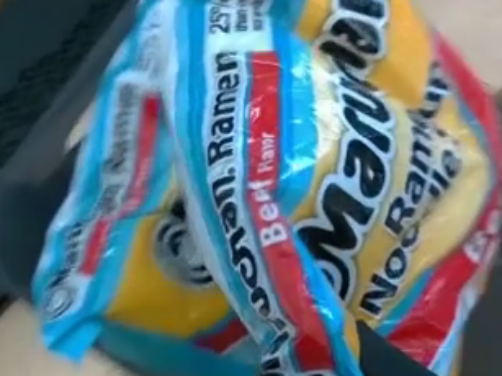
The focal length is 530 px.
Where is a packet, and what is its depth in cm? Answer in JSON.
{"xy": [282, 210], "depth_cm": 8.9}
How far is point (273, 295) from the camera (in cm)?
8.6
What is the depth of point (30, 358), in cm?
22.2
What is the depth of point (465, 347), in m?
0.220
